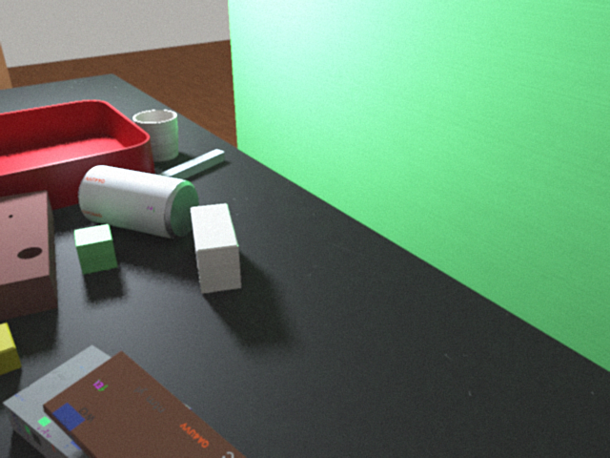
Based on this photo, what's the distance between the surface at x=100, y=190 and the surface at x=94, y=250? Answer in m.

0.087 m

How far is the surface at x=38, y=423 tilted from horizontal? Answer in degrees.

1 degree

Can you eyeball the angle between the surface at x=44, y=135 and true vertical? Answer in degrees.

0 degrees

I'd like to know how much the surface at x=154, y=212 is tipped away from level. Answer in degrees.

72 degrees

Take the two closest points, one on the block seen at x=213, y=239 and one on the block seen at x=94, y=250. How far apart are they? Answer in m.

0.081 m

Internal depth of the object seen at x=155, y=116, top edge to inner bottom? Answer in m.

0.058 m

